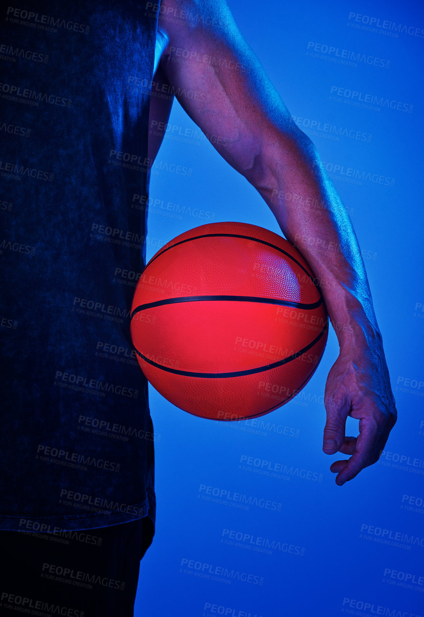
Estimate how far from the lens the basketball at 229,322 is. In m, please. About 0.802 m.
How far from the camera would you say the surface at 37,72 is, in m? About 0.808 m.
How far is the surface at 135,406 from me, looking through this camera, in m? About 0.825 m.
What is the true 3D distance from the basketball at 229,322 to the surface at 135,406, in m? About 0.156 m.
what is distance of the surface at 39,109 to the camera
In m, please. About 0.801 m.
